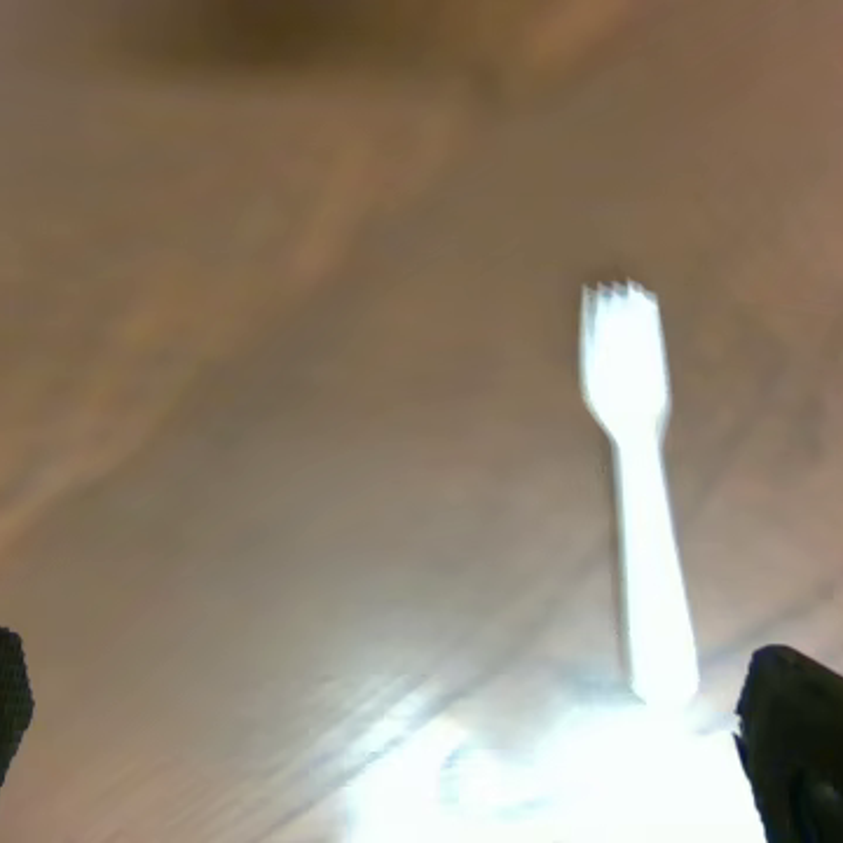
> what's the forward distance to the white fork from the fingertips along the gripper's pointing direction
approx. 18 cm
> My fingers vs the white fork: how far apart, left to right?
10 cm to the right
